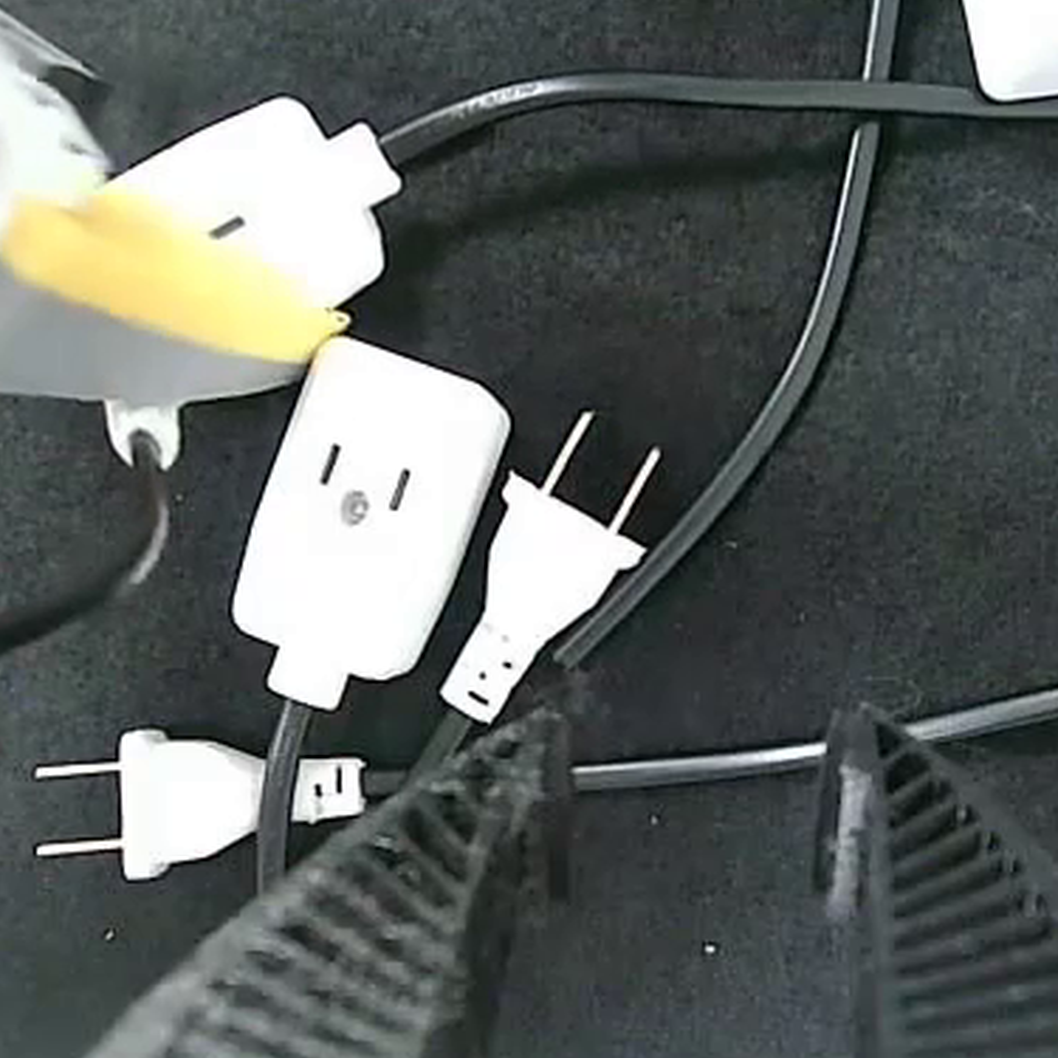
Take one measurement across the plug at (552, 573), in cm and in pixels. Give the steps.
Real size ≈ 1.9 cm
Edges: (489, 553), (605, 590)
Apparent size = √((605 − 489)² + (590 − 553)²) = 122 px
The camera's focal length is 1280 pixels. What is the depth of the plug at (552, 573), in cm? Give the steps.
Distance = focal length × real size ÷ apparent size = 1280 × 1.9 ÷ 122 = 19.9 cm
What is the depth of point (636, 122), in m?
0.21
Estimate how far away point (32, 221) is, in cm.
14.8
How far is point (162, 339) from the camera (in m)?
0.17
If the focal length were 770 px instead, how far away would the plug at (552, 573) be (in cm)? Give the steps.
Distance = focal length × real size ÷ apparent size = 770 × 1.9 ÷ 122 = 12.0 cm
